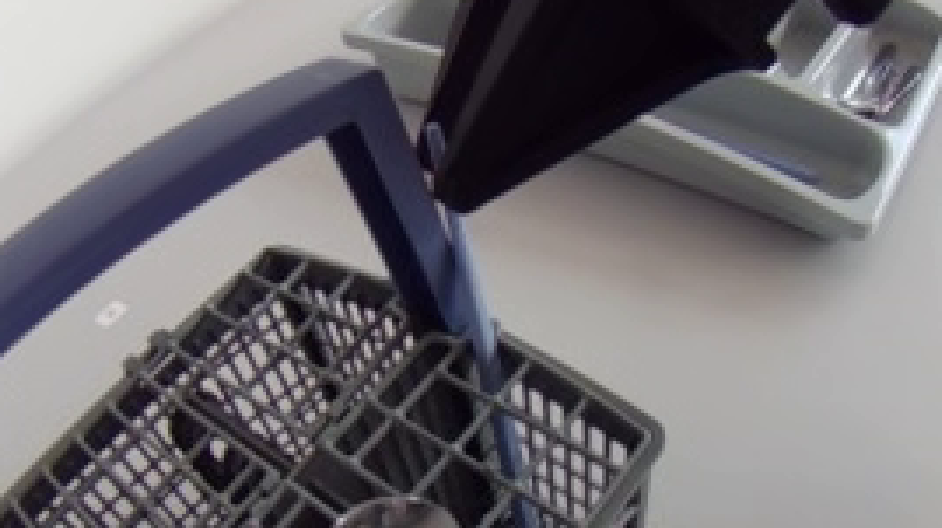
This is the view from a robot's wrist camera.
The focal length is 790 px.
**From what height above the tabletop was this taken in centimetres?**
28.3 cm

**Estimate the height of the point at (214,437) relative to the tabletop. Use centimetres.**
11.9 cm

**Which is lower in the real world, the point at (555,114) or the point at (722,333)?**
the point at (722,333)

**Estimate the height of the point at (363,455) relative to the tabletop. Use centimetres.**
12.2 cm

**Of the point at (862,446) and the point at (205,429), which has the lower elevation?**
the point at (862,446)

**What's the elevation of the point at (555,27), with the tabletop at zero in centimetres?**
20.9 cm

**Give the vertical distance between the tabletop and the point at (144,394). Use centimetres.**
11.8 cm

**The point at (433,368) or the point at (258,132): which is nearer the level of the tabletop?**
the point at (433,368)

